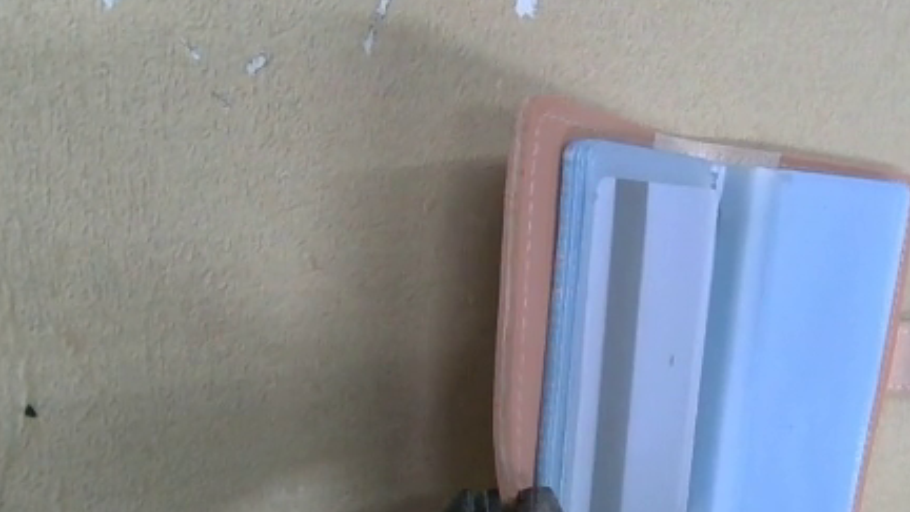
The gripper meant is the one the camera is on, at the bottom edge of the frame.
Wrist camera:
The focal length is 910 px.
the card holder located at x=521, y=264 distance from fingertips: 0.04 metres
